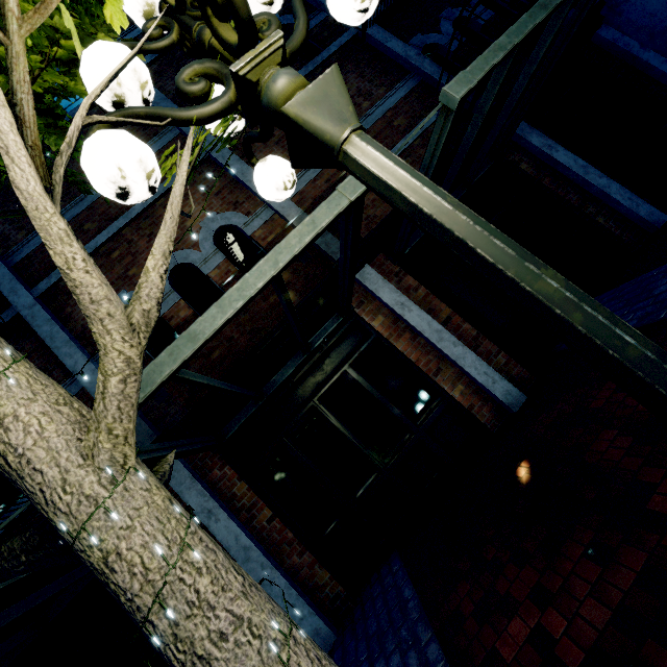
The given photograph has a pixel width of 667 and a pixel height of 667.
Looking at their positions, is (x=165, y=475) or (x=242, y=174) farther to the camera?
(x=242, y=174)

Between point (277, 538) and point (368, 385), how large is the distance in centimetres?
245

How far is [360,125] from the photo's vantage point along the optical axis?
1.18m

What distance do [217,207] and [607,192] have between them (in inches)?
261

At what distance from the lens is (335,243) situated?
17.8ft

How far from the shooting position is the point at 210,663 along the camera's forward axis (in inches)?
37.3

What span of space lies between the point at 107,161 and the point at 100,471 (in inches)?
40.9

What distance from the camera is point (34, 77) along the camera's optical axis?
4.60 feet

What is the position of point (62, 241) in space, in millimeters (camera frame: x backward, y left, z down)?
(-962, 783, -266)

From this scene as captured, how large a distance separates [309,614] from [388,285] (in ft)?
15.0

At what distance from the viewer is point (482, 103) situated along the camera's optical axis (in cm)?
353

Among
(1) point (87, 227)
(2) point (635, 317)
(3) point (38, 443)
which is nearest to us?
(3) point (38, 443)

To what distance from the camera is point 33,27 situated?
82cm

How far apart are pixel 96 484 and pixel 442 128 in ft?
11.5

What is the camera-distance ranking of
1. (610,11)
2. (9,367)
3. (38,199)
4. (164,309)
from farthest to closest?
(610,11) → (164,309) → (9,367) → (38,199)

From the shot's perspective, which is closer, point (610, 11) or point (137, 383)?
point (137, 383)

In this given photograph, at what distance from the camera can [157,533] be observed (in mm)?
1072

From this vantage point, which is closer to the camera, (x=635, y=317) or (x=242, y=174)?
(x=635, y=317)

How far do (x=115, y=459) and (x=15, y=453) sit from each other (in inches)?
11.4

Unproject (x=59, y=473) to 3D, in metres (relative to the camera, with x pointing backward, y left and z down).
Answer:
(-1.07, 0.88, 0.45)

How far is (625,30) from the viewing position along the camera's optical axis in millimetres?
7465

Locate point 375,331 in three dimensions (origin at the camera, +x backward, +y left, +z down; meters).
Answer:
(-5.36, -0.68, -0.03)

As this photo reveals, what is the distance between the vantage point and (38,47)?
1421 mm
